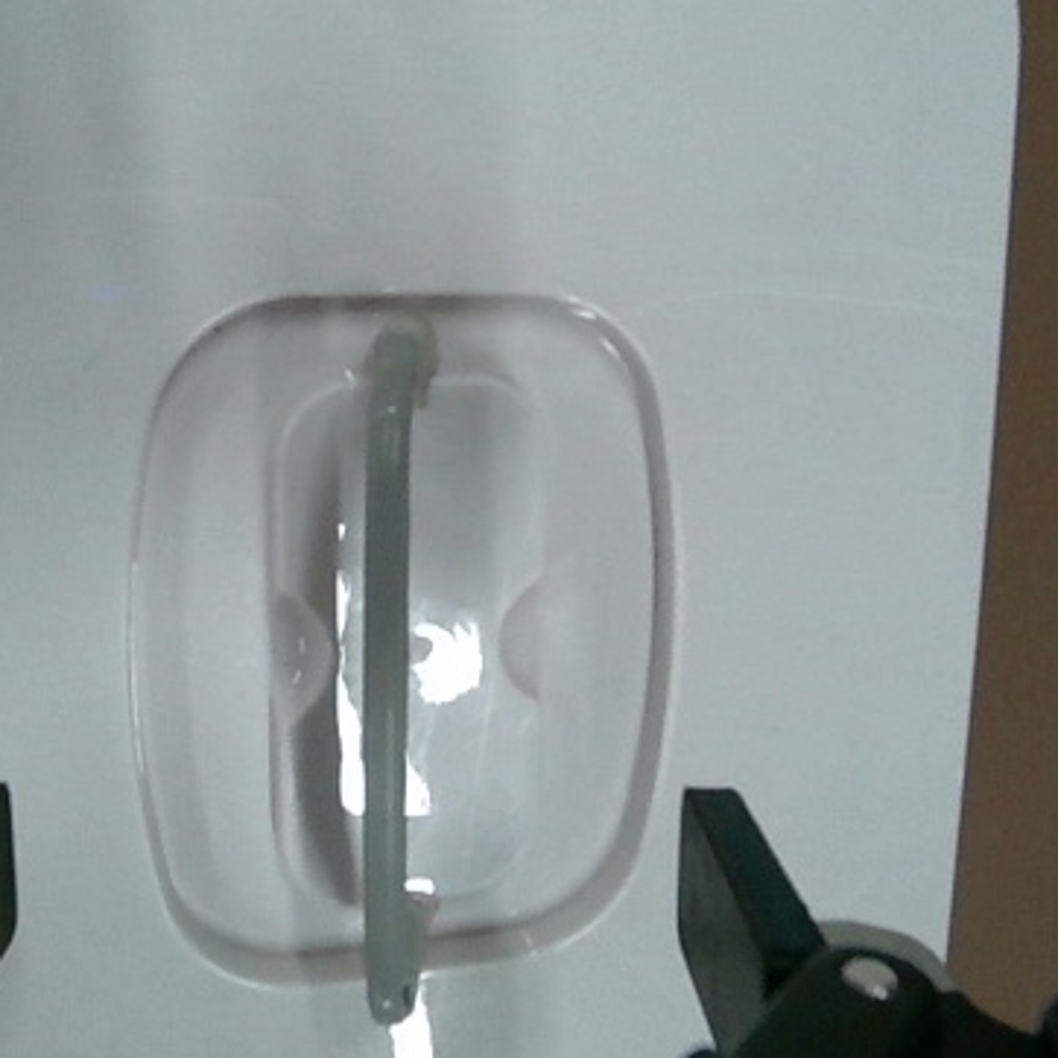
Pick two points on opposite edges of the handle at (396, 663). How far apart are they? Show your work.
Real size ≈ 13.0 cm
Edge pixels: (392, 1021), (400, 320)
Size in pixels = √((400 - 392)² + (1021 - 320)²) = 701 px
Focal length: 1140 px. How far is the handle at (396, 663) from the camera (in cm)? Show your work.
Distance from the camera = focal length × real size / size in pixels = 1140 × 13.0 / 701 = 21.1 cm
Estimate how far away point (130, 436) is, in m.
0.188
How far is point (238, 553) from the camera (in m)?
0.196
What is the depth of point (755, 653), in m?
0.217
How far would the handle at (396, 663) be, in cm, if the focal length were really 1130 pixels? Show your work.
Distance from the camera = focal length × real size / size in pixels = 1130 × 13.0 / 701 = 21.0 cm
